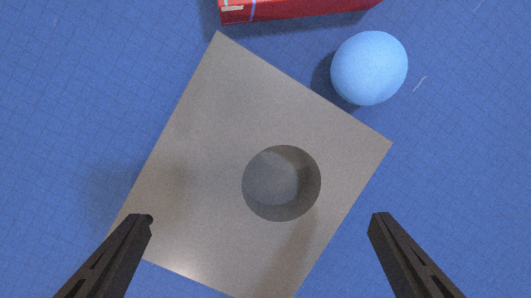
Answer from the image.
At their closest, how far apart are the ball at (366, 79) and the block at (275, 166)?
8mm

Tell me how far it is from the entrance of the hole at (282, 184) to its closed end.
24mm

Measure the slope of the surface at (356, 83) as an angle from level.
48°

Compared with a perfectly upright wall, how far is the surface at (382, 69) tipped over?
81°

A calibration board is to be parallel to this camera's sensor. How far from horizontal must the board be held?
13°

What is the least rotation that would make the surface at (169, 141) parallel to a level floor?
0°

